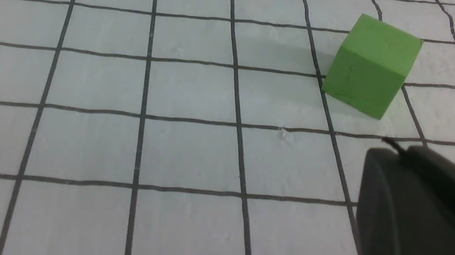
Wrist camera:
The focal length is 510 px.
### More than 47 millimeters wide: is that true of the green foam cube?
No.

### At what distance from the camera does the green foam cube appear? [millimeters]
256 millimeters.

